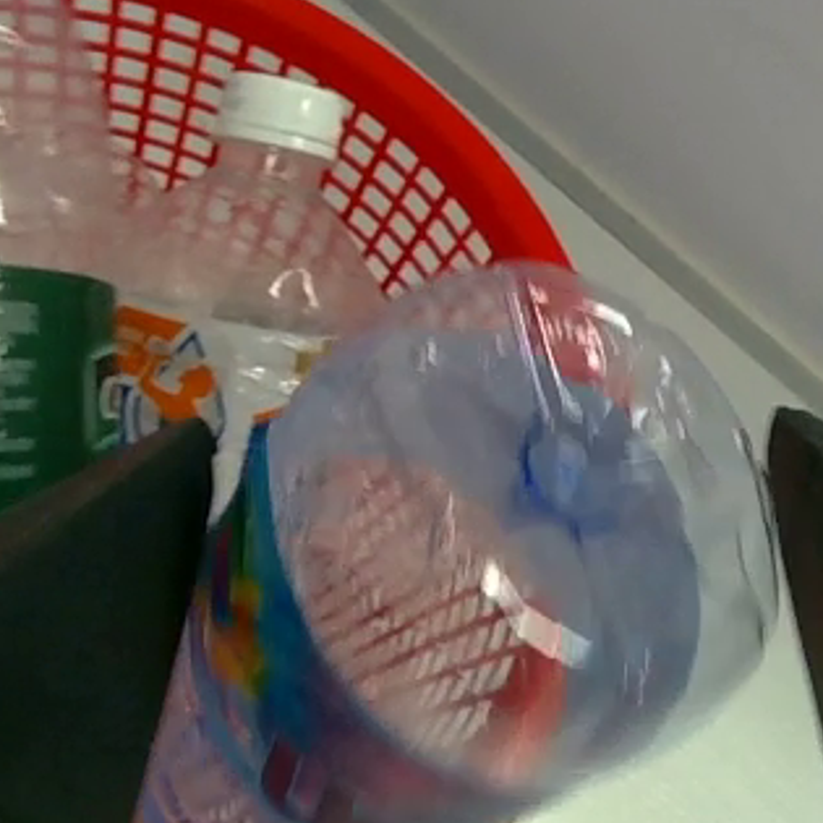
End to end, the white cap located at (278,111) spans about 29 mm.
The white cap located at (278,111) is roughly 17 mm across.
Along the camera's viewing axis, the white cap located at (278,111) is 249 mm out.
